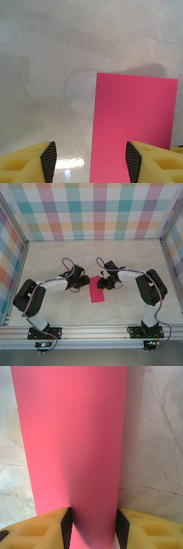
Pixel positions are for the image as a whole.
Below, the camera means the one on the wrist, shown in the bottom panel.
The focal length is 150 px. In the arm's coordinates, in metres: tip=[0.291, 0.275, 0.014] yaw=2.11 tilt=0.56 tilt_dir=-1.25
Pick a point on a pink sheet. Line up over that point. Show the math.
Pink sheet: at (71, 434)
Where the gripper would land: (95, 514)
Gap right in the image: about -0.014 m
Gap up in the image: about 0.049 m
Image right, in the arm's axes = (cos(yaw), sin(yaw)) = (cos(2.11), sin(2.11)) = (-0.513, 0.858)
Image up, in the arm's axes = (-sin(yaw), cos(yaw)) = (-0.858, -0.513)
Move = gap right * image right + gap up * image up = -0.014 * (-0.513, 0.858) + 0.049 * (-0.858, -0.513) = (-0.035, -0.037) m
New position = tip + move = (0.291, 0.275) + (-0.035, -0.037) = (0.256, 0.238) m
Length of the move = sqrt((-0.035)^2 + (-0.037)^2) = 0.051 m
Already lined up (within 0.02 m)? 0.051 >= 0.02, so no
